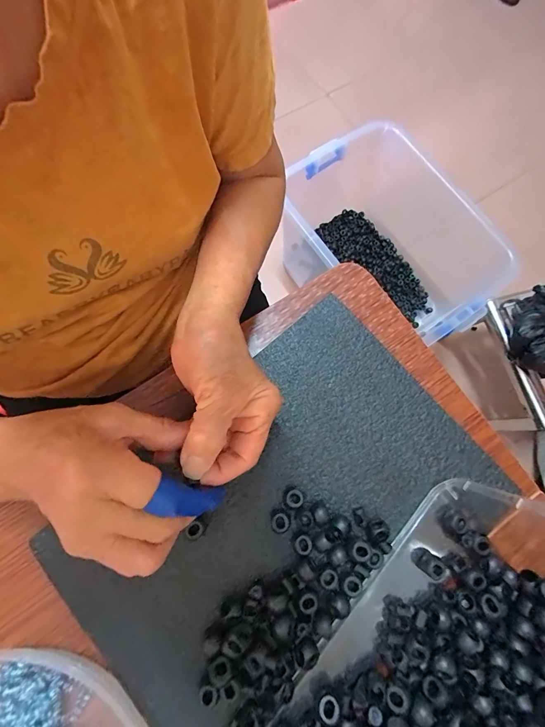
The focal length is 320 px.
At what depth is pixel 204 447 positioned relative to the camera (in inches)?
7.67

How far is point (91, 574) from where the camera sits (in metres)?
0.254

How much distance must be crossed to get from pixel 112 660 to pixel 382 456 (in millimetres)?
263

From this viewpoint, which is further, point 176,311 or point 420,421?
point 176,311

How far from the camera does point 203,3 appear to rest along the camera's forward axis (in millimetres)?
171

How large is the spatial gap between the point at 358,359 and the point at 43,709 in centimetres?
35.8

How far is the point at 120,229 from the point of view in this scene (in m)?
0.235

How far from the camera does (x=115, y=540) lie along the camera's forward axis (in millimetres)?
181

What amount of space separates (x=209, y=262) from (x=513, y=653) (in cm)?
37.5

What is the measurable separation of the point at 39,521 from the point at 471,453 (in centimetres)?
37.5

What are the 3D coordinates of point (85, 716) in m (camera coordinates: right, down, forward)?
(-0.137, 0.259, 0.238)

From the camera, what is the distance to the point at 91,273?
24.6 centimetres

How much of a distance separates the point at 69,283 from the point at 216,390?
5.72 inches

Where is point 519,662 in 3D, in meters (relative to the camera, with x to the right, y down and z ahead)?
(0.180, 0.218, 0.236)

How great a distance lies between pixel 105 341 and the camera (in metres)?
0.310

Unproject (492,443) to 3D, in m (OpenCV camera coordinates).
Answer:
(0.208, 0.076, 0.306)

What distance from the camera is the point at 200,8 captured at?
0.563 feet

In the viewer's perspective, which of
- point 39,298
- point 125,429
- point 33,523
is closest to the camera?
point 125,429

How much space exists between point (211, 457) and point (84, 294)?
0.167 metres

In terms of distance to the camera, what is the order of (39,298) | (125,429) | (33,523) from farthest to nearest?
1. (33,523)
2. (39,298)
3. (125,429)

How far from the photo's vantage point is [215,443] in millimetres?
196

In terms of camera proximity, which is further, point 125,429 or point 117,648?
point 117,648

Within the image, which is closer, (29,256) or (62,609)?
(29,256)
